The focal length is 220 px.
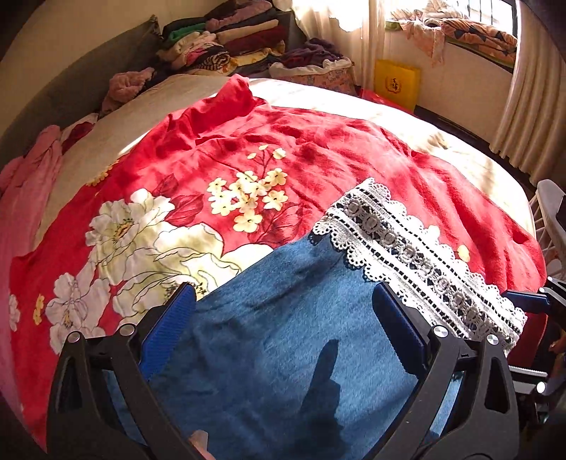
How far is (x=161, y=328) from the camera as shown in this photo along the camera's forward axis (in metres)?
0.07

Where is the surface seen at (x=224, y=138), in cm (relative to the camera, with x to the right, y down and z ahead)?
(-8.7, -13.2, 30.1)

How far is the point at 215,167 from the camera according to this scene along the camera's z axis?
282mm

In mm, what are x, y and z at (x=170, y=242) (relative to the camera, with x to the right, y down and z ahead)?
(-118, 17, 208)

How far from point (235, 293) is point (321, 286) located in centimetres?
6.3

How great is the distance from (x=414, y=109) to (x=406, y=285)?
150.0 cm

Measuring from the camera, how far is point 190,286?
0.346ft

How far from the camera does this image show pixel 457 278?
0.411ft

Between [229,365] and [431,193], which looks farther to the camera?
[431,193]

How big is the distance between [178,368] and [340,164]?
24.6cm

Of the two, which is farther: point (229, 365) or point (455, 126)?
point (455, 126)

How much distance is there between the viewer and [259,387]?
11.4cm

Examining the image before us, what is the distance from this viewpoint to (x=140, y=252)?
20.3cm

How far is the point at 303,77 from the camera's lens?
1.10 m

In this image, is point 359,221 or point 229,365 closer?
point 229,365

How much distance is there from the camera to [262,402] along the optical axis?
108 mm

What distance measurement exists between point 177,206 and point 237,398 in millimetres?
216
